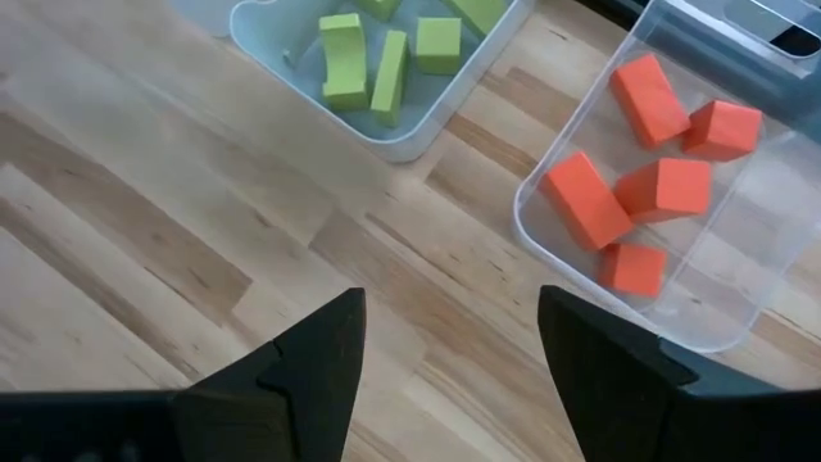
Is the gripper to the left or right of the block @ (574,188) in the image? left
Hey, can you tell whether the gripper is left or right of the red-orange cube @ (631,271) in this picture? left
